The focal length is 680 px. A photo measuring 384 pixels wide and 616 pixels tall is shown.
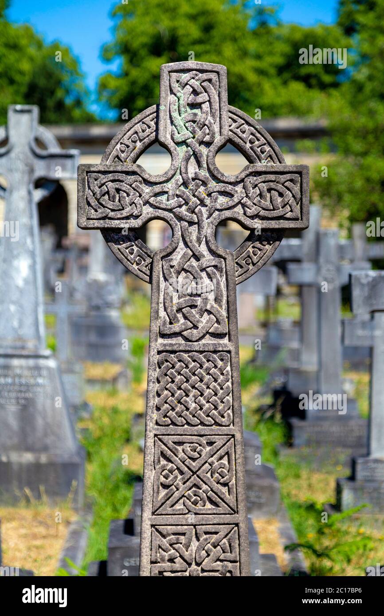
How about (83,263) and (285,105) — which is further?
(285,105)

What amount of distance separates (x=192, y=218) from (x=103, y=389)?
6996 millimetres

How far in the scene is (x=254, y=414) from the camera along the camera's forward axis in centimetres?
844

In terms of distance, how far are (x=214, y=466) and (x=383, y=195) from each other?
43.5 feet

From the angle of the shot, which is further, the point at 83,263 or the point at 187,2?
the point at 187,2

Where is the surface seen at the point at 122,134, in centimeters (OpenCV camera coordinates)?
(-33, -82, 320)

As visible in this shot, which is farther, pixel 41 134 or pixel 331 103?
pixel 331 103

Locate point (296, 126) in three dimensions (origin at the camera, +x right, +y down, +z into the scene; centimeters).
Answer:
(344, -597, 2230)

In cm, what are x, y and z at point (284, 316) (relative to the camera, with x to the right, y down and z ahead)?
(228, 20, 1683)

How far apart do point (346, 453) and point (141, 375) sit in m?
4.02

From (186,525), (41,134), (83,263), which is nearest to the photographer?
(186,525)

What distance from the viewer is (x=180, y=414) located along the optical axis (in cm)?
307

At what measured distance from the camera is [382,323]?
566cm

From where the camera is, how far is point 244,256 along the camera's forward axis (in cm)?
323

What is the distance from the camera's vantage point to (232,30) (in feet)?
90.5

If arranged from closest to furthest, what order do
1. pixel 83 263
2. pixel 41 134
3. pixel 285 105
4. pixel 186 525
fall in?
pixel 186 525
pixel 41 134
pixel 83 263
pixel 285 105

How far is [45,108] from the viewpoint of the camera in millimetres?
28547

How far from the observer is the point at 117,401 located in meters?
9.27

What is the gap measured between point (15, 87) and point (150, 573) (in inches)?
1142

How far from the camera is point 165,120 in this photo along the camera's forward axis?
10.4ft

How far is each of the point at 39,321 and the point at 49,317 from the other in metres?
9.76

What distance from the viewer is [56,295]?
931 centimetres

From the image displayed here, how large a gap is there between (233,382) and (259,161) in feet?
3.50
